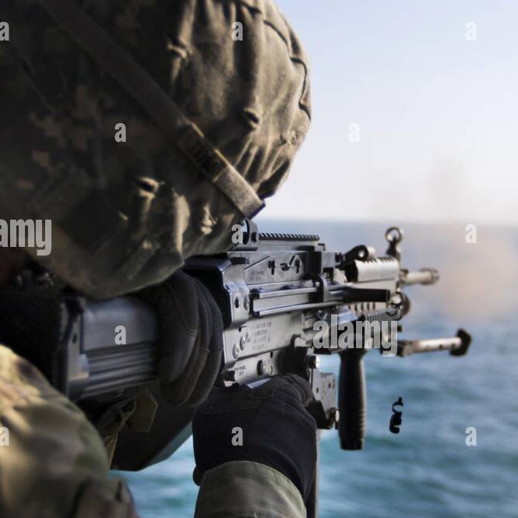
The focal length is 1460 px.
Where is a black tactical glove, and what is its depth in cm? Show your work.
Pixel: (186, 337)
Endpoints: (179, 272), (193, 404)
Apparent size = √((193 − 179)² + (404 − 272)²) = 133 px
Physical size ≈ 10.9 cm
Distance = focal length × physical size / apparent size = 1460 × 10.9 / 133 = 119.7 cm
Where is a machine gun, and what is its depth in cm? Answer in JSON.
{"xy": [258, 344], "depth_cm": 140.5}
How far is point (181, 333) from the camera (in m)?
1.180
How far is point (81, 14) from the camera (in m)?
0.918
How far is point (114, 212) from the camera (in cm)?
95.0
